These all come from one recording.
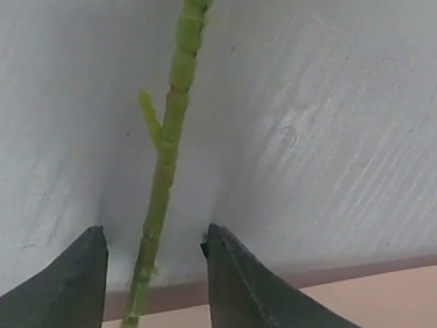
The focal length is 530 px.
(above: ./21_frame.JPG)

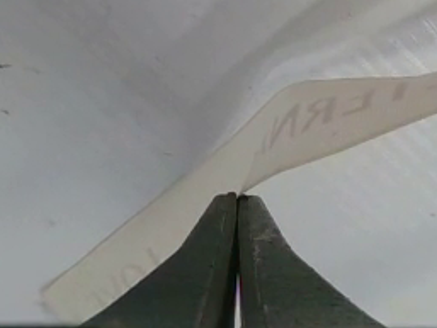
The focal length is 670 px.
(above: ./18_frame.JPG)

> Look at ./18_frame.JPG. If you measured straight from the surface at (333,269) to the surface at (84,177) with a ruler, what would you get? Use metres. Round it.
I get 0.07 metres.
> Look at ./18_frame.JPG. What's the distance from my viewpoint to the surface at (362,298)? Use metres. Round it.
I'd estimate 0.19 metres.
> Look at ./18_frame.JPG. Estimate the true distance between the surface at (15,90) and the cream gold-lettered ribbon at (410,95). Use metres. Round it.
Close to 0.09 metres.
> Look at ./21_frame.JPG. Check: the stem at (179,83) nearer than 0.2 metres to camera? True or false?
true
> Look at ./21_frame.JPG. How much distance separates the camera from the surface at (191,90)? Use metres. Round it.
That's 0.13 metres.
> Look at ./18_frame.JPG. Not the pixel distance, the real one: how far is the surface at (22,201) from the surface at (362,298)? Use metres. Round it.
Estimated: 0.10 metres.
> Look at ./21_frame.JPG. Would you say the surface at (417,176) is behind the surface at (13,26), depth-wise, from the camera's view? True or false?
true
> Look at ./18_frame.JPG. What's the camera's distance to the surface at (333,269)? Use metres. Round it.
0.18 metres, roughly.
